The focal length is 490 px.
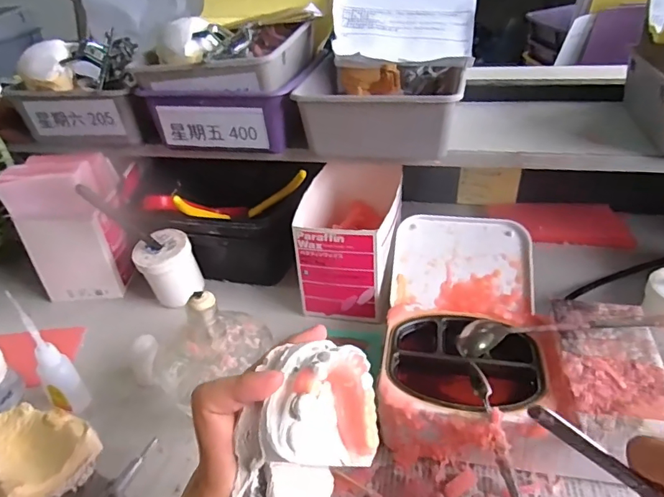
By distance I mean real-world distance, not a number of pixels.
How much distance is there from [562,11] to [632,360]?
2.710 feet

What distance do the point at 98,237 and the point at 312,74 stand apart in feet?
0.929

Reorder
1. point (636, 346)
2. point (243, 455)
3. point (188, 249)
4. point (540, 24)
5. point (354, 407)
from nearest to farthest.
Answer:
point (243, 455) → point (354, 407) → point (636, 346) → point (188, 249) → point (540, 24)

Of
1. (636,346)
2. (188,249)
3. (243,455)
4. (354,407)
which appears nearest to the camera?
(243,455)

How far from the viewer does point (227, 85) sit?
1.528 feet

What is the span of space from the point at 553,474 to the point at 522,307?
0.143 meters

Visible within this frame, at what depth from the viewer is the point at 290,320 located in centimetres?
48.5

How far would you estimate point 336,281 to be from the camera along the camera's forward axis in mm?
463

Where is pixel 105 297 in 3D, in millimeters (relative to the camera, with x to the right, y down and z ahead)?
(-249, 54, 534)

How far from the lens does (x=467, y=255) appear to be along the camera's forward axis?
0.465m

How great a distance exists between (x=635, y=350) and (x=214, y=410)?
0.964 ft

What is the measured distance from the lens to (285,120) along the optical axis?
47.5cm

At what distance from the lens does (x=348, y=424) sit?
0.820 ft

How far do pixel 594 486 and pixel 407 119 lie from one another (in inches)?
12.88

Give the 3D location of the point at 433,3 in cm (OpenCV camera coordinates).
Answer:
(10.9, -26.3, 52.2)

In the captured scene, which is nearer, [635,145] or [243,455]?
[243,455]

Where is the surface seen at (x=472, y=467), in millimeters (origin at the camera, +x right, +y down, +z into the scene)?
(100, 156, 346)

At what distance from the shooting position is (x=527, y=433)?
1.046 ft

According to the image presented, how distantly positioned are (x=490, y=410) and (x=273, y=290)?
28.3cm

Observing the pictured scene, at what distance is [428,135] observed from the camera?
0.452 metres

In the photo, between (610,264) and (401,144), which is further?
(610,264)

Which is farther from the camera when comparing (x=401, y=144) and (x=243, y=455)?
(x=401, y=144)

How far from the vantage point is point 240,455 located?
225mm
